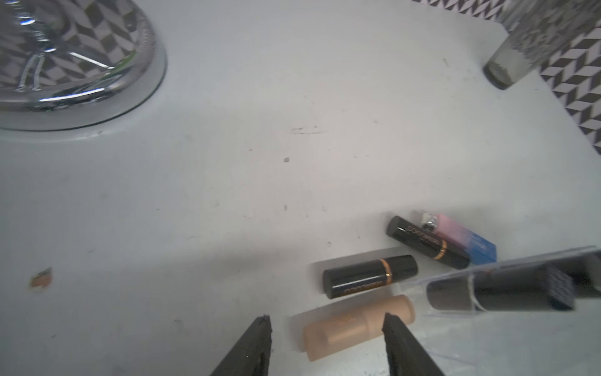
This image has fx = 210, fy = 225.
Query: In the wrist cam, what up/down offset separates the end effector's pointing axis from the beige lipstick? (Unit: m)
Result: down by 0.052 m
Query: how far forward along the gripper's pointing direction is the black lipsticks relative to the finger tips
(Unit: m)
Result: around 0.060 m
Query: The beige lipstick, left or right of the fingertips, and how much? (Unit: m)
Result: right by 0.018 m
